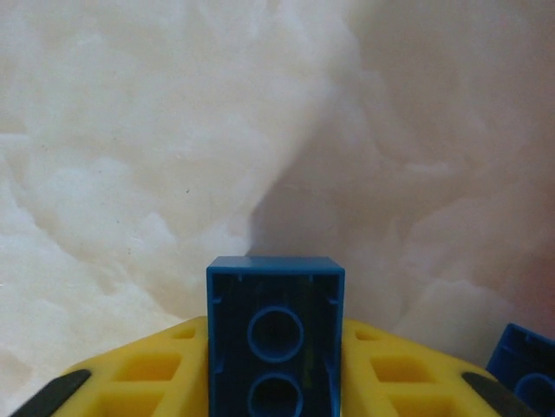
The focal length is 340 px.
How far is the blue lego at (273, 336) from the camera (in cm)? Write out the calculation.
Actual span ≈ 3.0 cm
Endpoints: (209, 336), (341, 336)
Span in the image = 341 - 209 = 132 px
Depth = focal length × actual span / span in the image = 340 × 3.0 / 132 = 7.7 cm
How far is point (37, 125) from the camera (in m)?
0.098
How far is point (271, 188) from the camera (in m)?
0.101
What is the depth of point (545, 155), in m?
0.105
